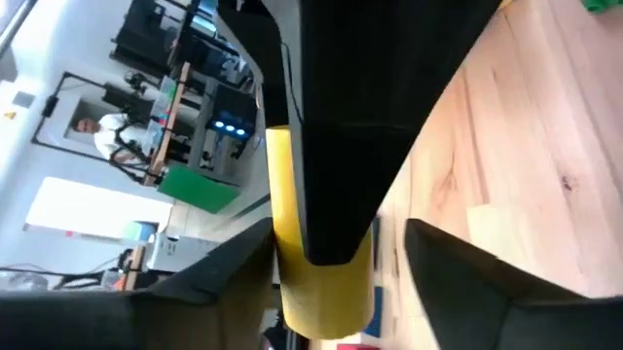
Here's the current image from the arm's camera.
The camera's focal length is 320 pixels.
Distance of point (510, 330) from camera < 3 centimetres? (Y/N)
N
